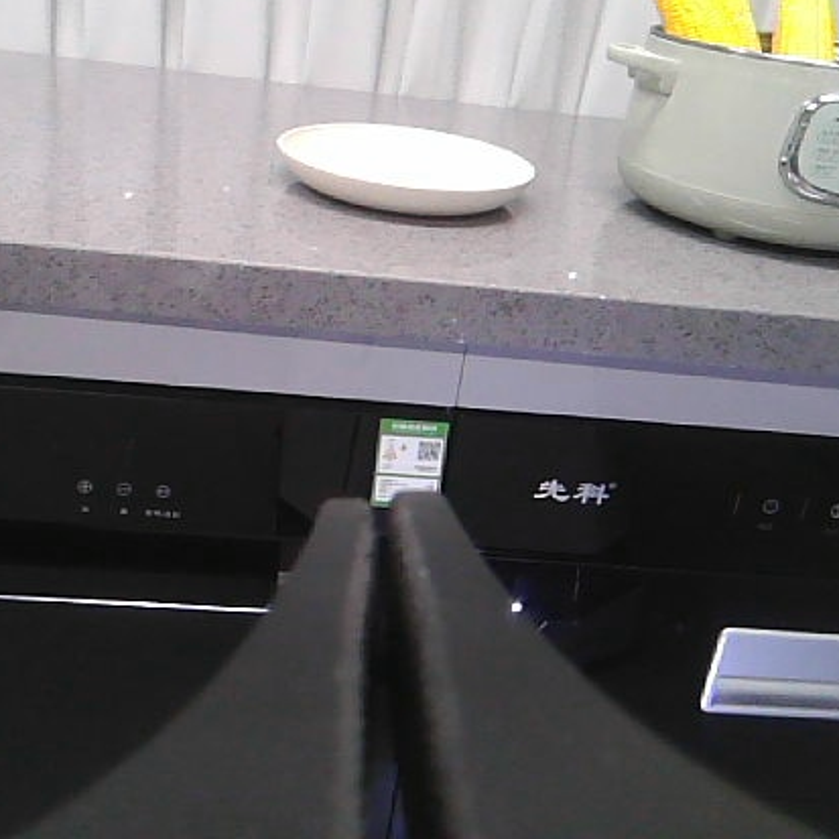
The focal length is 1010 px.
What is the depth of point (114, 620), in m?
0.667
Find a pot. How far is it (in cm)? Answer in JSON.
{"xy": [764, 149], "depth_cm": 69.2}
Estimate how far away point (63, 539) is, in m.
0.663
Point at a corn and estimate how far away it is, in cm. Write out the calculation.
Position in the image: (795, 13)
Opposite edges: (779, 7), (833, 7)
Apparent size = 833 − 779 = 54 px
Physical size ≈ 4.3 cm
Depth = focal length × physical size / apparent size = 1010 × 4.3 / 54 = 80.4 cm
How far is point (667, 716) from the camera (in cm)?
74.4
